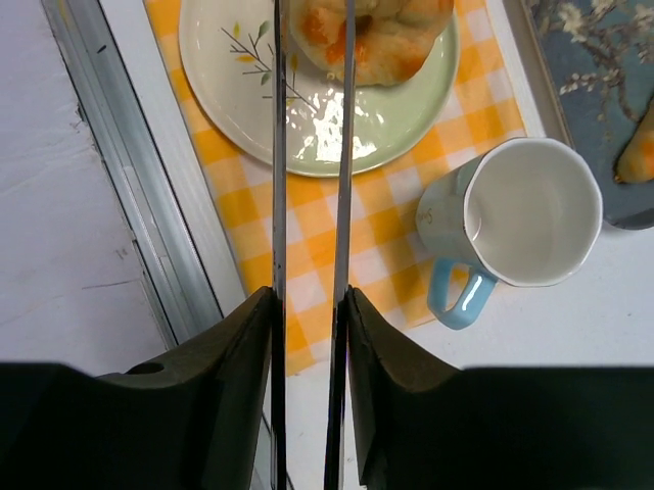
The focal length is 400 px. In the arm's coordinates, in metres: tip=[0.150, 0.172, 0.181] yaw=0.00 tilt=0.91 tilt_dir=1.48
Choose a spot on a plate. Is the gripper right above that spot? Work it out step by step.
Plate: pixel (226, 36)
Spot straight below the gripper: (295, 276)
Offset right in the image ≈ -0.053 m
Offset up in the image ≈ 0.179 m
Image right, in the arm's axes = (cos(yaw), sin(yaw)) = (cos(0.00), sin(0.00)) = (1.000, 0.000)
Image up, in the arm's axes = (-sin(yaw), cos(yaw)) = (0.000, 1.000)
Move = offset right × image right + offset up × image up = -0.053 × (1.000, 0.000) + 0.179 × (0.000, 1.000) = (-0.053, 0.179) m
New position = tip + move = (0.150, 0.172) + (-0.053, 0.179) = (0.097, 0.351) m
Length of the move = √((-0.053)² + 0.179²) = 0.187 m
Lined up (within 0.02 m)? 0.187 ≥ 0.02, so no
